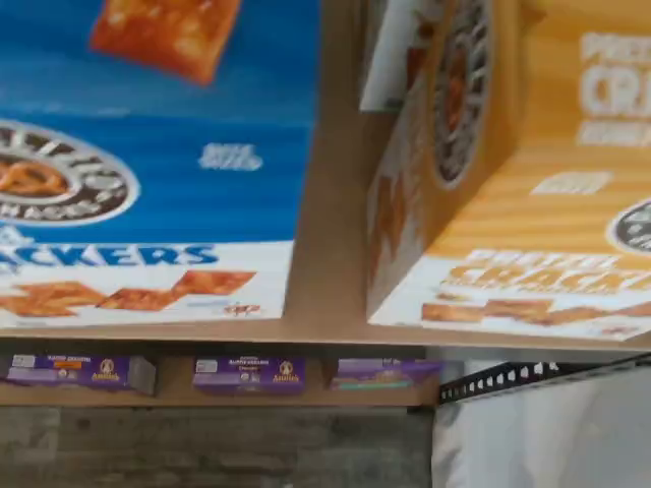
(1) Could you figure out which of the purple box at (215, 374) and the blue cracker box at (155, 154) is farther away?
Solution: purple box
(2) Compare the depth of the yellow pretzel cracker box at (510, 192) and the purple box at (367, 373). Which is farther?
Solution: purple box
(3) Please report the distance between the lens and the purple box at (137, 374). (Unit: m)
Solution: 0.800
